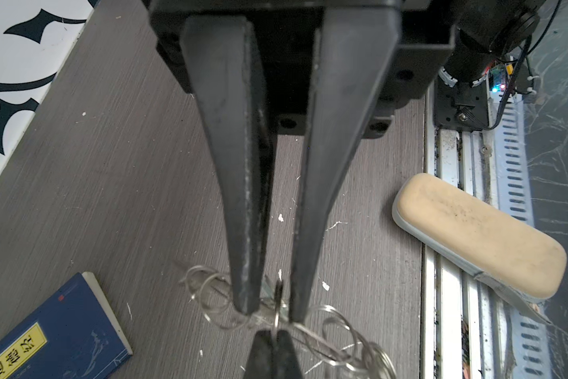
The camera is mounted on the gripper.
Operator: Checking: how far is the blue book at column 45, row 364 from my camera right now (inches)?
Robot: I'd say 13.5 inches.
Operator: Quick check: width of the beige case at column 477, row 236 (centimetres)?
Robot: Approximately 7.6 centimetres.
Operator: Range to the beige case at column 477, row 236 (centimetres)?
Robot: It's about 30.0 centimetres away.
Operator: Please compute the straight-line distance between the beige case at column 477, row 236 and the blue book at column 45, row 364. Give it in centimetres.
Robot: Straight line: 54.9 centimetres.
